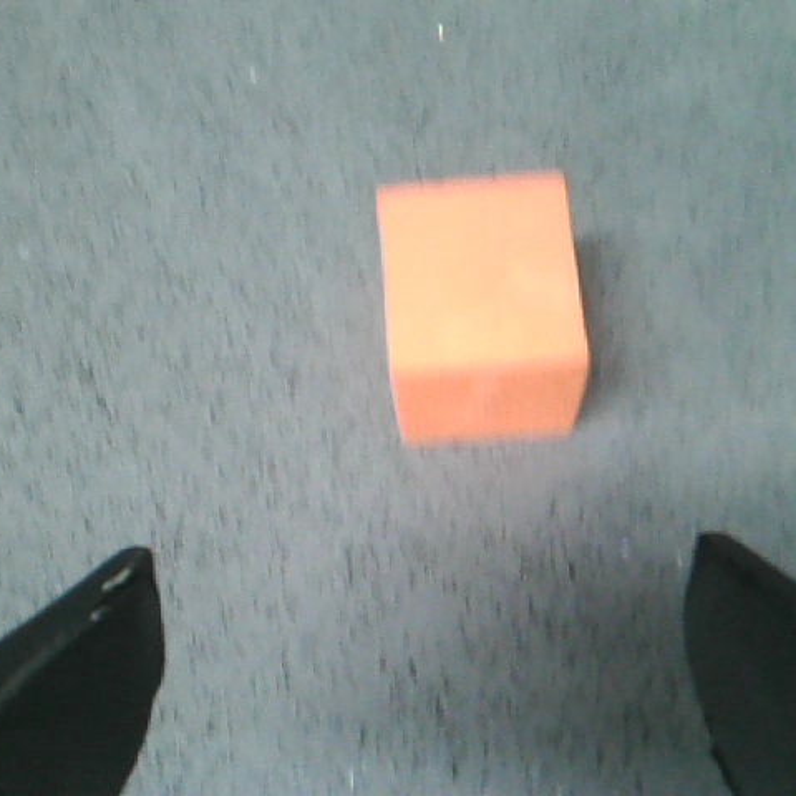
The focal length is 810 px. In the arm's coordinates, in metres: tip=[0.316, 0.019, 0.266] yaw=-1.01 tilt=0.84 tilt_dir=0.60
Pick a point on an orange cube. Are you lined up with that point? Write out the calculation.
Orange cube: at (486, 339)
Where the gripper would land if lowered vertically: (465, 711)
Gap right in the picture ≈ 0.011 m
Gap up in the picture ≈ 0.093 m
Picture right, in the arm's axes = (cos(yaw), sin(yaw)) = (cos(-1.01), sin(-1.01)) = (0.532, -0.847)
Picture up, in the arm's axes = (-sin(yaw), cos(yaw)) = (0.847, 0.532)
Move = gap right × picture right + gap up × picture up = 0.011 × (0.532, -0.847) + 0.093 × (0.847, 0.532) = (0.085, 0.040) m
Target = tip + move = (0.316, 0.019) + (0.085, 0.040) = (0.401, 0.059) m
Distance to move = √(0.085² + 0.040²) = 0.094 m
Lined up (within 0.02 m)? 0.094 ≥ 0.02, so no
